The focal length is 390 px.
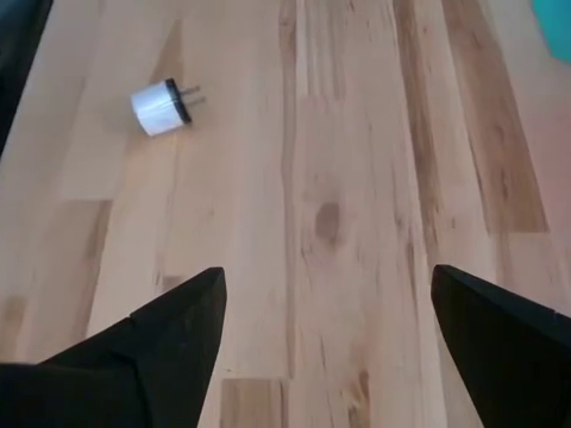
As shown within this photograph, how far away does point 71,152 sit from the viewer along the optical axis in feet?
0.988

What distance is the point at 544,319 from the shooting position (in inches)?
2.79

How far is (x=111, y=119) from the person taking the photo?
0.312 m

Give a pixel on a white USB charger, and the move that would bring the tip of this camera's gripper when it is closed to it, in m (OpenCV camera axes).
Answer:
[159, 108], offset (-0.105, -0.094, 0.171)

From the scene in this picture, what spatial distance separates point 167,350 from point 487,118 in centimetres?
30.5

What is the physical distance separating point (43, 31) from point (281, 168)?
10.24 inches

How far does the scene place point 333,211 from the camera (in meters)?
0.272

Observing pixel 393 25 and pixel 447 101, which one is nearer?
pixel 447 101

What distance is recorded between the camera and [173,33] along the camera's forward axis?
1.130 feet

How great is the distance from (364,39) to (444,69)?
7.3 cm

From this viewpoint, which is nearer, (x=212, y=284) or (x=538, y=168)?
(x=212, y=284)

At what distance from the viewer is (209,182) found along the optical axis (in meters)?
0.286

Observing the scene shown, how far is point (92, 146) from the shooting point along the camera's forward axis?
0.993 feet

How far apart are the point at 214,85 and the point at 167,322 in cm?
28.1

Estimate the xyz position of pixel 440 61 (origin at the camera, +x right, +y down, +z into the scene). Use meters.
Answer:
(0.131, -0.129, 0.319)

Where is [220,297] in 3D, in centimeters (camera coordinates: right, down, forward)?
(-1.6, 2.1, 9.9)

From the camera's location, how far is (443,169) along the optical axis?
0.920 ft
